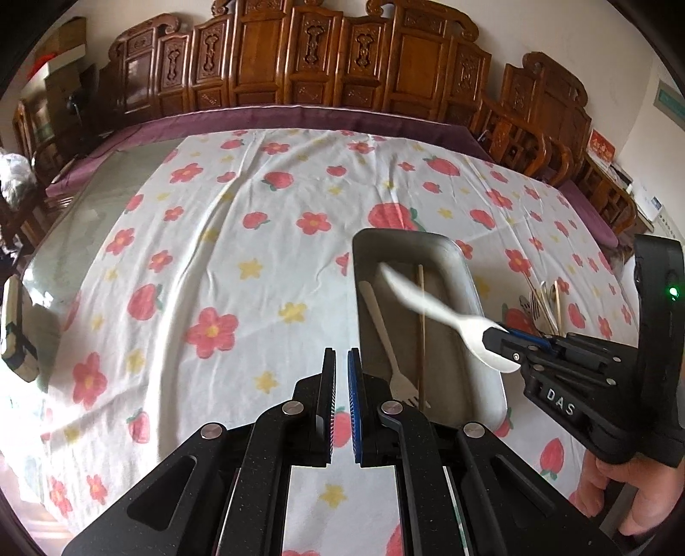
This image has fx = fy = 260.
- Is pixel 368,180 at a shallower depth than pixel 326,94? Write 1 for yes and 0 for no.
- 1
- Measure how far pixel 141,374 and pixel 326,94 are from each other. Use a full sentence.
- Going straight from pixel 141,374 to pixel 326,94 covers 1197 mm.
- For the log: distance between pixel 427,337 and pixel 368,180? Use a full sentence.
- Measured point to point, pixel 427,337 and pixel 368,180 are 278 mm apart.
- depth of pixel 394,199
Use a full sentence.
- In camera coordinates, pixel 394,199 has a depth of 385 mm.
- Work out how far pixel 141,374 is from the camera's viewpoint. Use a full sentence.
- The distance from the camera to pixel 141,374 is 199 mm.
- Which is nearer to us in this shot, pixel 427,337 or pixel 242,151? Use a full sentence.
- The nearer to the camera, of pixel 427,337 and pixel 242,151, is pixel 427,337.
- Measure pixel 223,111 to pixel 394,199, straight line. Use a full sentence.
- As the crow flies, pixel 223,111 to pixel 394,199 is 997 mm.
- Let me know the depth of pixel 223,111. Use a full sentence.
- The depth at pixel 223,111 is 862 mm.
